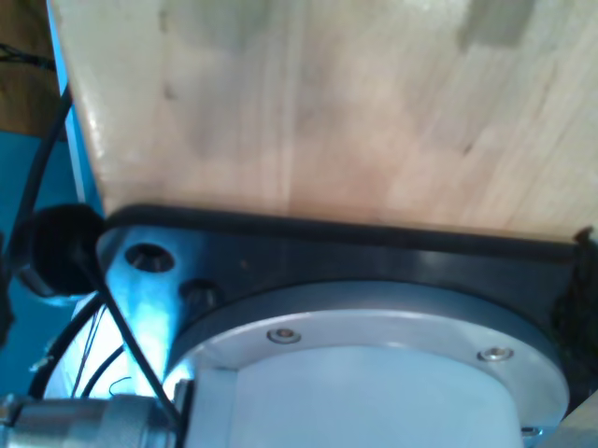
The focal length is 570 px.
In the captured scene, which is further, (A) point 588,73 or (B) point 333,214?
(B) point 333,214

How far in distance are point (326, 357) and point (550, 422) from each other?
0.085 meters

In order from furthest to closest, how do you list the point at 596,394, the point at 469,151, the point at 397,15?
the point at 596,394
the point at 469,151
the point at 397,15

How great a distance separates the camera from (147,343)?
0.171 m

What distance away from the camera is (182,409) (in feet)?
0.482

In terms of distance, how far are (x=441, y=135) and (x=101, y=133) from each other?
69mm

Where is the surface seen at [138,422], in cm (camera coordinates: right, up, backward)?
(-4.0, -5.0, -14.6)

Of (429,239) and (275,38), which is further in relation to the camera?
(429,239)

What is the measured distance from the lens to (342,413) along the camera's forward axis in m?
0.129

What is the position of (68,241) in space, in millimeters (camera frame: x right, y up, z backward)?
(-58, -3, -145)

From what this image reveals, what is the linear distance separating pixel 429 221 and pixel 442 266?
1.2 cm

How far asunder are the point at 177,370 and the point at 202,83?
83 millimetres

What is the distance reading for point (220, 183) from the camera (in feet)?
0.416

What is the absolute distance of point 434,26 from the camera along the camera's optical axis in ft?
0.316

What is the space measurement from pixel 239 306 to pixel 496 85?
0.076 m

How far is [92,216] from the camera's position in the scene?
15.1 cm

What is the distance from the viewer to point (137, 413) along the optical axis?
149mm

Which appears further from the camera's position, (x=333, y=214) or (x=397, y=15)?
(x=333, y=214)

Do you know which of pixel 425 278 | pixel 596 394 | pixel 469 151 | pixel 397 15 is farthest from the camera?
pixel 596 394

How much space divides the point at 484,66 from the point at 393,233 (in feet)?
0.152

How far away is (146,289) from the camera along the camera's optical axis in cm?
15.1

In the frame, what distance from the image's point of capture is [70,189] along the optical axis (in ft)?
4.020

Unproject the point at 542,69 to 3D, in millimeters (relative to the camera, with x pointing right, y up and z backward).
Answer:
(43, 28, -102)
